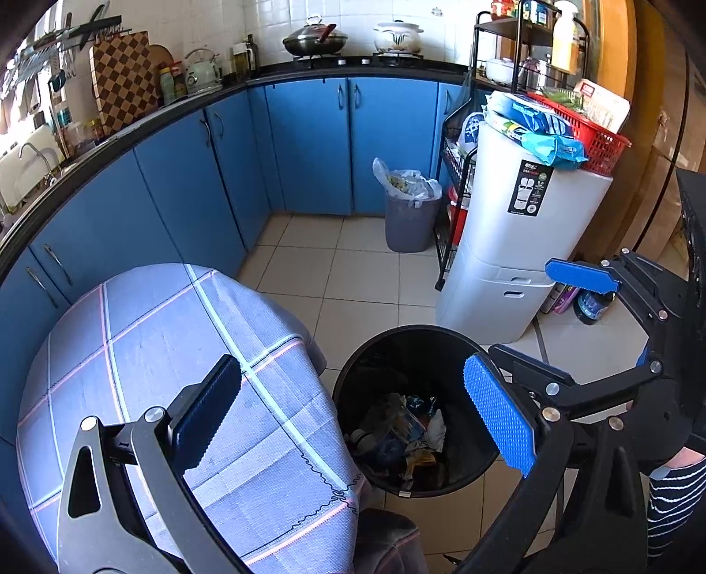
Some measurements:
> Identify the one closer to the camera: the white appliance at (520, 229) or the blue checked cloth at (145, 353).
That would be the blue checked cloth.
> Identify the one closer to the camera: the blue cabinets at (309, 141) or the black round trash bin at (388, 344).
That would be the black round trash bin.
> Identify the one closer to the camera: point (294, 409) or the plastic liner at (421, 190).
That would be point (294, 409).
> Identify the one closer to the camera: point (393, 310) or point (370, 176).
That would be point (393, 310).
